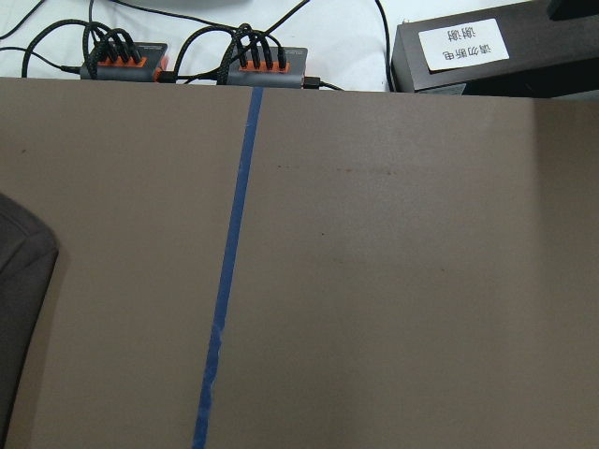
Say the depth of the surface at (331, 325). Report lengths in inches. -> Around 13.5 in
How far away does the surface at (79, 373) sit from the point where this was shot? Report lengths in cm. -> Around 34.9 cm
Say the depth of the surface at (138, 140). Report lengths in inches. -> Around 15.9 in
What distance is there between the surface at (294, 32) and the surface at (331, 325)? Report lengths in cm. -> Around 38.5 cm
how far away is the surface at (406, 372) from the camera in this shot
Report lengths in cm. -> Around 32.8 cm
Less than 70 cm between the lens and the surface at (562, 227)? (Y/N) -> Y
